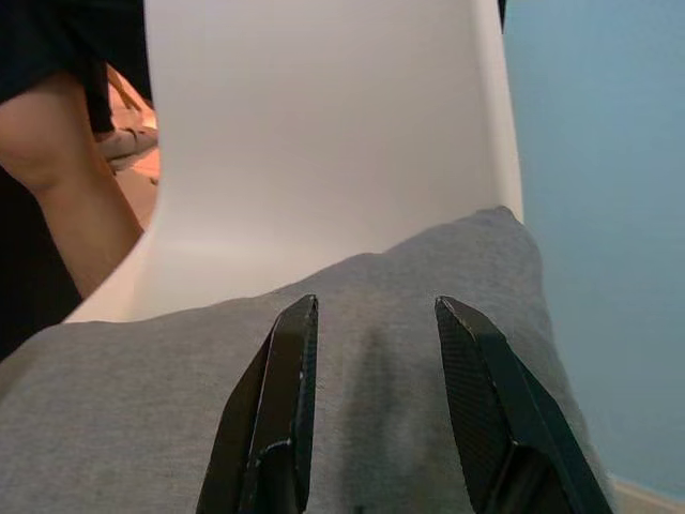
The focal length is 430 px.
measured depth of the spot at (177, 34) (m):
0.369
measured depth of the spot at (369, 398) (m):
0.147
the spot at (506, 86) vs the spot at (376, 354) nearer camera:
spot at (376, 354)
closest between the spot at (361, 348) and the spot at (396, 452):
spot at (396, 452)
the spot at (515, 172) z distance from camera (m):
0.317
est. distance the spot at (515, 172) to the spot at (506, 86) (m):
0.062
